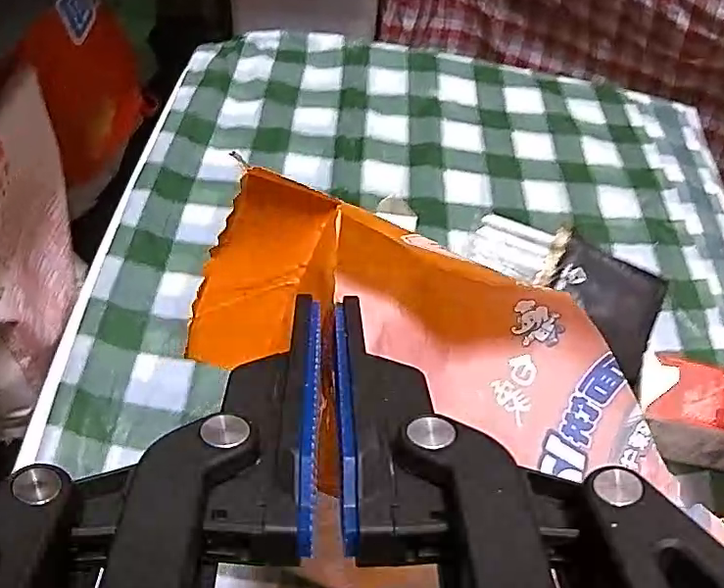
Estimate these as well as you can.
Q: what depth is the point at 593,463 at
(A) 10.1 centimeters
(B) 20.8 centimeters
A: (B)
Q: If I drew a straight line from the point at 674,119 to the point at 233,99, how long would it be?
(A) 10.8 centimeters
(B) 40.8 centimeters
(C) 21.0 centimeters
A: (B)
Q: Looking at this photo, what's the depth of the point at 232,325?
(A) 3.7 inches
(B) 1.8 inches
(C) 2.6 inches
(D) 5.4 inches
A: (D)
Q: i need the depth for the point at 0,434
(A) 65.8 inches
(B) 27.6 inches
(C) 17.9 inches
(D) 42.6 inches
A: (C)
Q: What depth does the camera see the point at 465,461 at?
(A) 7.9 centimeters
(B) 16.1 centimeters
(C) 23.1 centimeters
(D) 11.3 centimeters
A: (A)
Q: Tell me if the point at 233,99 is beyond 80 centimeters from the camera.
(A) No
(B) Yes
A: (A)
